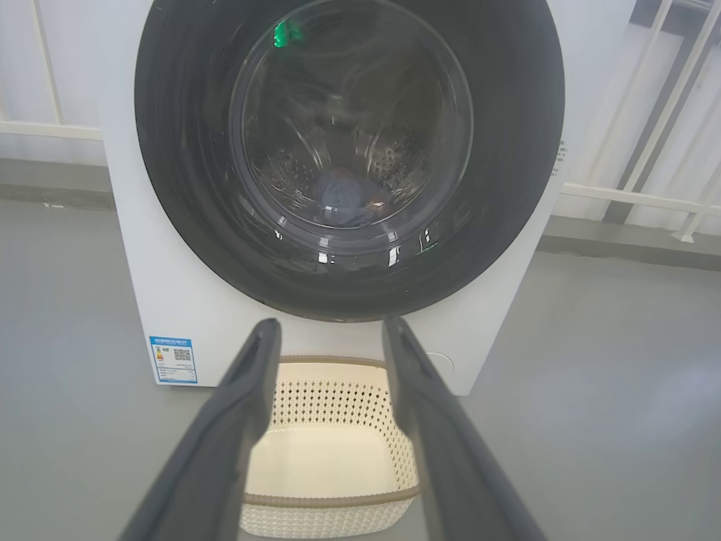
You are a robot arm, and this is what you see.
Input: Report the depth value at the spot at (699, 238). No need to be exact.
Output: Approximately 140 centimeters.
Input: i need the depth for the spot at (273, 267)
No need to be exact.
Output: I'd estimate 47 centimeters.
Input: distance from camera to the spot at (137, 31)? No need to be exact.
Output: It's roughly 34 centimeters from the lens.
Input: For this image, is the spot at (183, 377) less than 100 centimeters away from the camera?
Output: yes
